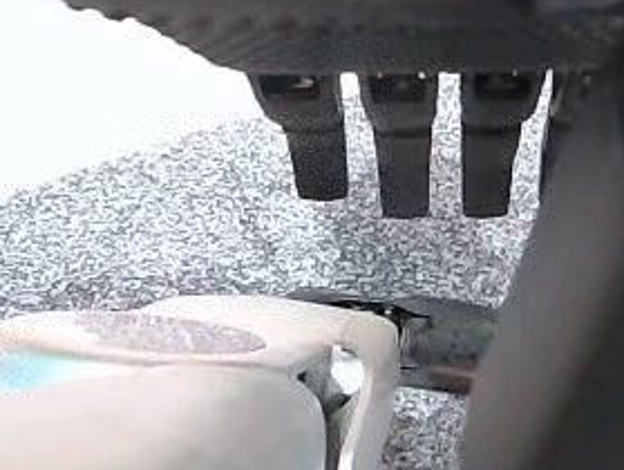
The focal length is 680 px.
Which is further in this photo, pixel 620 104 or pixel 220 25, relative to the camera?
pixel 220 25

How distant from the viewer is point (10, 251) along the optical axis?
51.3 cm

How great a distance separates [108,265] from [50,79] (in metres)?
0.143

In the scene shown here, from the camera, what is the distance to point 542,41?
67 millimetres

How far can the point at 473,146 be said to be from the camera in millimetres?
173

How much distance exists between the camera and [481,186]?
19.2 centimetres

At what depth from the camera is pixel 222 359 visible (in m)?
0.117

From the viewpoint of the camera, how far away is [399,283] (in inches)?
19.07

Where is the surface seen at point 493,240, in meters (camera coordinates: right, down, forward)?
(0.133, 0.004, 0.481)

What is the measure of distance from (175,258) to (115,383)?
0.416 metres

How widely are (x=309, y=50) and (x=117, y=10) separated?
23 mm

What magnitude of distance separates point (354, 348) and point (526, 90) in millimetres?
71

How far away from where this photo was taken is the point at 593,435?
61mm

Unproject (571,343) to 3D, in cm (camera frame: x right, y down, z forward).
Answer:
(2.5, 1.0, 6.1)

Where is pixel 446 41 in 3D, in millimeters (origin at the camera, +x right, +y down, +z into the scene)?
(15, -21, 73)

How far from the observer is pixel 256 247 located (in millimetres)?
498

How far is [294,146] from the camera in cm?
16.7

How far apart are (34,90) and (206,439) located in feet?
1.633

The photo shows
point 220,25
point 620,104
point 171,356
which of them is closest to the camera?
point 620,104

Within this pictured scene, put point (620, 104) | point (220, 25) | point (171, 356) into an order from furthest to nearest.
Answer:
point (171, 356)
point (220, 25)
point (620, 104)

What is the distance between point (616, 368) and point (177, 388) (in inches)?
2.32
